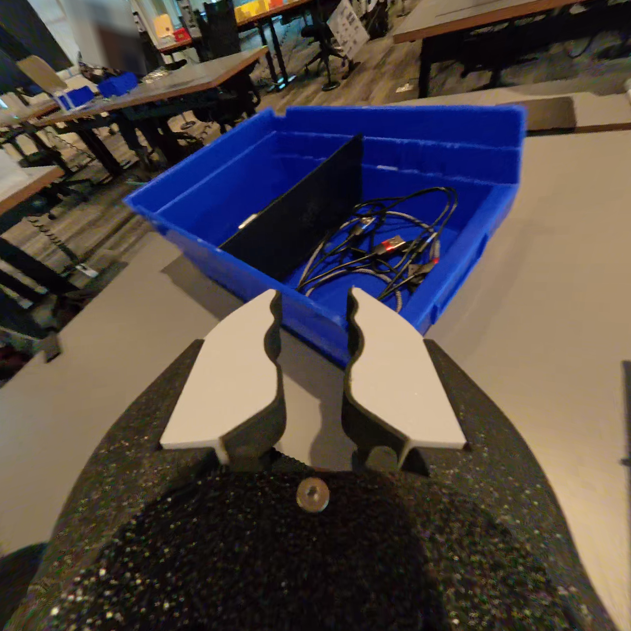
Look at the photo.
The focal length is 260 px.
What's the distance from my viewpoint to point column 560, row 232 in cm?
23.9
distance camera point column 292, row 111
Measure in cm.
30.9
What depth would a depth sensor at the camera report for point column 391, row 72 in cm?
312.6
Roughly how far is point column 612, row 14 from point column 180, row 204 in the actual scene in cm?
179.7
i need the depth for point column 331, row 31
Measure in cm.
330.1
